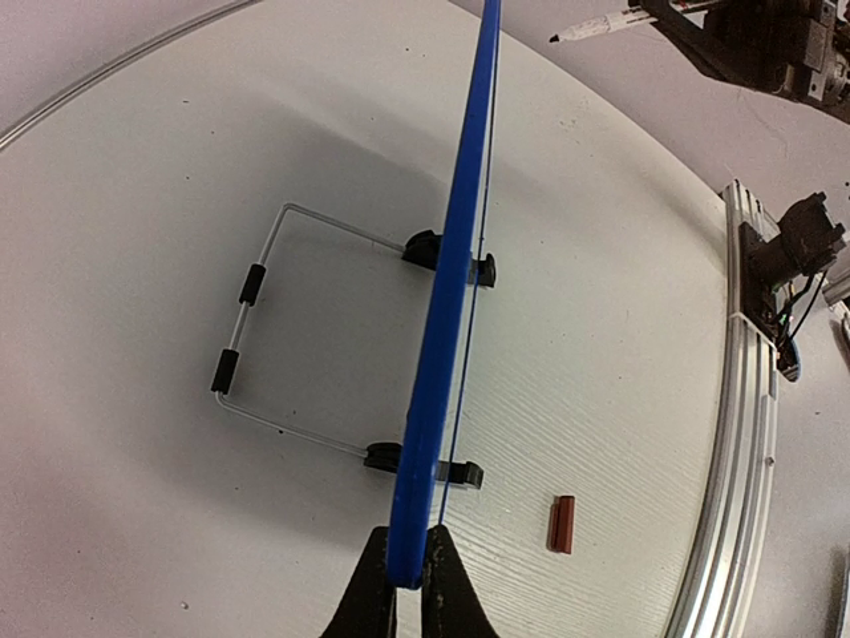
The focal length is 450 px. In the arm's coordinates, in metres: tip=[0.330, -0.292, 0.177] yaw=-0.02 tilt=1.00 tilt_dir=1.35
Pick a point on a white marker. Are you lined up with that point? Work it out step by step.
White marker: at (618, 20)
Going straight down, the gripper lands at: (326, 542)
Error right in the image: about 0.094 m
Error up in the image: about 0.221 m
Image right, in the arm's axes = (cos(yaw), sin(yaw)) = (cos(-0.02), sin(-0.02)) = (1.000, -0.020)
Image up, in the arm's axes = (-sin(yaw), cos(yaw)) = (0.020, 1.000)
Move = error right * image right + error up * image up = 0.094 * (1.000, -0.020) + 0.221 * (0.020, 1.000) = (0.098, 0.219) m
Target = tip + move = (0.330, -0.292) + (0.098, 0.219) = (0.428, -0.073) m
Length of the move = sqrt(0.098^2 + 0.219^2) = 0.240 m
Lined up (within 0.02 m)? 0.240 >= 0.02, so no
